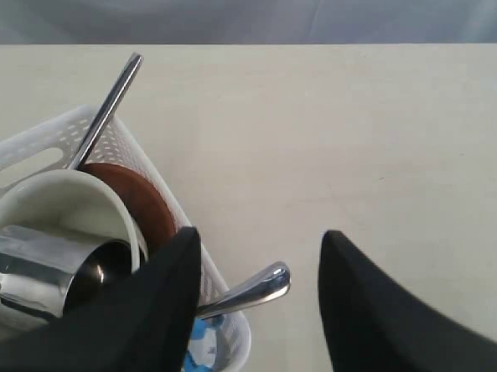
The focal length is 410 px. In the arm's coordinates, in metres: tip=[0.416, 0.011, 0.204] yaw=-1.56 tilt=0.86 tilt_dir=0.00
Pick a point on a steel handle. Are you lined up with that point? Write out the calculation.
Steel handle: at (251, 290)
Going straight down, the gripper lands at: (245, 323)
Gap right in the picture ≈ 0.003 m
Gap up in the picture ≈ 0.013 m
Picture right, in the arm's axes = (cos(yaw), sin(yaw)) = (cos(-1.56), sin(-1.56)) = (0.011, -1.000)
Picture up, in the arm's axes = (-sin(yaw), cos(yaw)) = (1.000, 0.011)
Move = gap right × picture right + gap up × picture up = 0.003 × (0.011, -1.000) + 0.013 × (1.000, 0.011) = (0.013, -0.003) m
Goal = tip + move = (0.416, 0.011) + (0.013, -0.003) = (0.429, 0.008) m
Distance to move = √(0.013² + (-0.003)²) = 0.013 m
Lined up (within 0.02 m)? 0.013 < 0.02, so yes
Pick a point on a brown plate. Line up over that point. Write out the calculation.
Brown plate: at (138, 205)
Going straight down, the gripper lands at: (245, 323)
Gap right in the picture ≈ -0.076 m
Gap up in the picture ≈ 0.079 m
Picture right, in the arm's axes = (cos(yaw), sin(yaw)) = (cos(-1.56), sin(-1.56)) = (0.011, -1.000)
Picture up, in the arm's axes = (-sin(yaw), cos(yaw)) = (1.000, 0.011)
Move = gap right × picture right + gap up × picture up = -0.076 × (0.011, -1.000) + 0.079 × (1.000, 0.011) = (0.078, 0.077) m
Goal = tip + move = (0.416, 0.011) + (0.078, 0.077) = (0.494, 0.088) m
Distance to move = √(0.078² + 0.077²) = 0.110 m
Already lined up (within 0.02 m)? 0.110 ≥ 0.02, so no
